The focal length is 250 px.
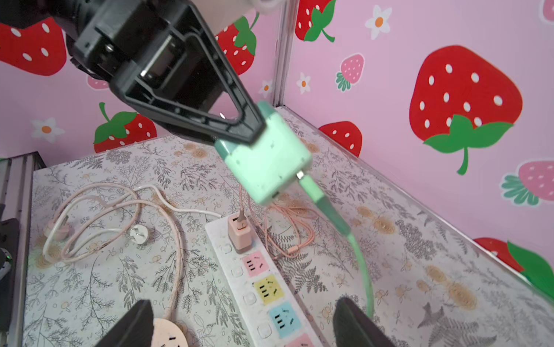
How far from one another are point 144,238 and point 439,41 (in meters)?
0.637

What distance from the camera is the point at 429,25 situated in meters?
0.515

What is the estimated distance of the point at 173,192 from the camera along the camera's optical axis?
1.662 ft

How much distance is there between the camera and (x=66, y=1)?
15.9 centimetres

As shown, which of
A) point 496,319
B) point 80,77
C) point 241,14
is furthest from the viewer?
point 80,77

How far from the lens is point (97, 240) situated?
1.315 feet

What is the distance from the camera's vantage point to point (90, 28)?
121 mm

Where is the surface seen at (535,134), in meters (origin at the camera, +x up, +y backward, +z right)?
(0.057, -0.451, 0.401)

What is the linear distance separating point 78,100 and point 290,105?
24.70 inches

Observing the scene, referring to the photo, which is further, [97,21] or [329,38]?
[329,38]

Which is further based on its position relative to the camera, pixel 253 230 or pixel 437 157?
pixel 437 157

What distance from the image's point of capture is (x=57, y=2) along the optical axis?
163mm

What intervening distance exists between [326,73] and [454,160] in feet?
1.211

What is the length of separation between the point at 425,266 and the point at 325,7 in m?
0.608

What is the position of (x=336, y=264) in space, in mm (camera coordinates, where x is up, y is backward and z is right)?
(-147, -444, 99)

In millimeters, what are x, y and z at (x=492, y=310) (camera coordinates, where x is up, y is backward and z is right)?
(-197, -430, 325)

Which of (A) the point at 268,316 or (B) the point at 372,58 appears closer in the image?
(A) the point at 268,316

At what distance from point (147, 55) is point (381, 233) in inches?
19.54

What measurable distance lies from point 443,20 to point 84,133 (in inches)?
32.26

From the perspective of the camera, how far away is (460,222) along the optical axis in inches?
22.34

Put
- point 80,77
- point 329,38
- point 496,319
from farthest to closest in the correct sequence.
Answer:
point 329,38 > point 80,77 > point 496,319

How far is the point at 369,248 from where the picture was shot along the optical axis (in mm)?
481

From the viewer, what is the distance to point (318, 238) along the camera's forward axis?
1.572 ft
